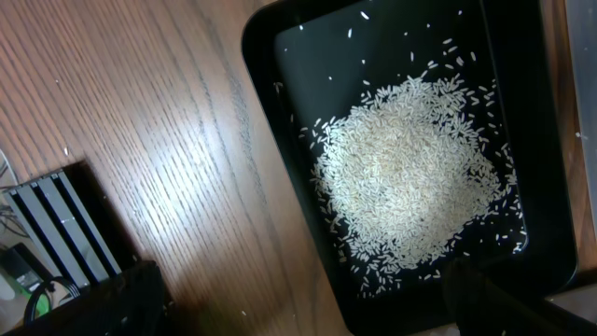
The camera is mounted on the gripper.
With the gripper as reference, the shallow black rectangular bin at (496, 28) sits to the right.
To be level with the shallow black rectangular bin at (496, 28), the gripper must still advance 17.3 cm.
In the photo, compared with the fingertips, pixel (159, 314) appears lower.
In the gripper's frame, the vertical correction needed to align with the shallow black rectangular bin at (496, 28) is 6.8 cm up.
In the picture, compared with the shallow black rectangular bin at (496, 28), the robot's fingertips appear lower.
